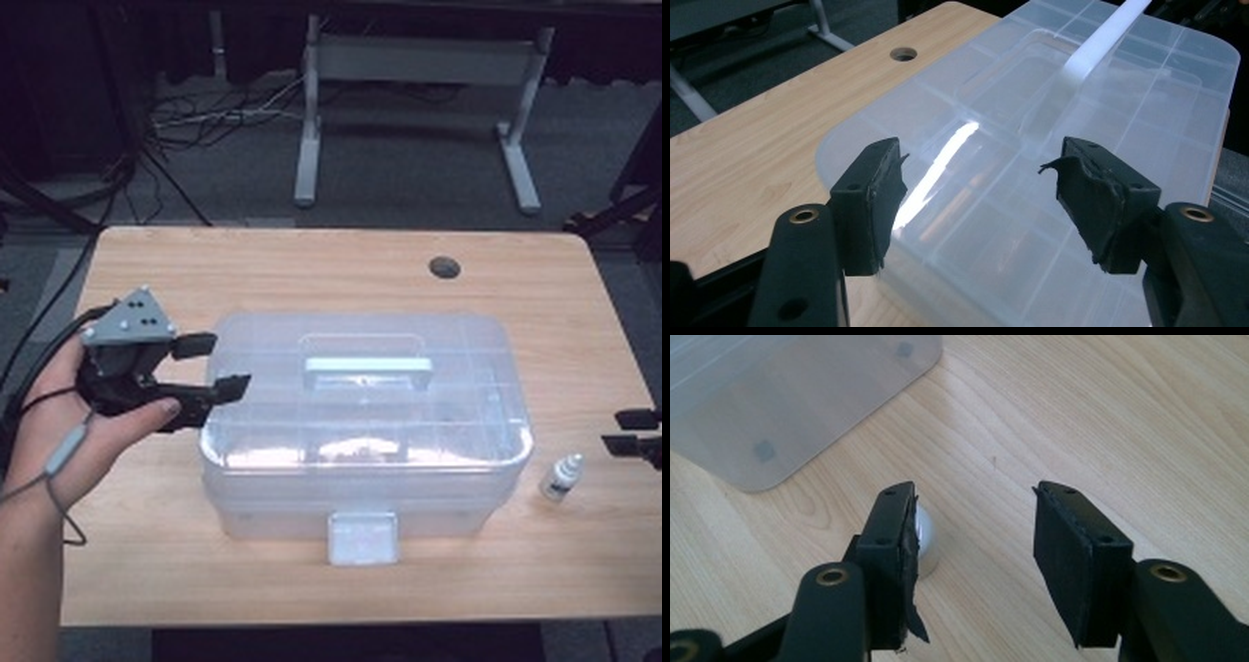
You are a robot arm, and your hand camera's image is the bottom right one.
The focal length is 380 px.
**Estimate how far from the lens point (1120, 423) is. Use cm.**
24.5 cm

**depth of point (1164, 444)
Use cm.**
23.9 cm

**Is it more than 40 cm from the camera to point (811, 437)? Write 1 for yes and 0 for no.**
0

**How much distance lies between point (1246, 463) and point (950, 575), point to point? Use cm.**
19.4 cm

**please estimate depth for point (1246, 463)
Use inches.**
9.3 in

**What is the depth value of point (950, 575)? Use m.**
0.211 m

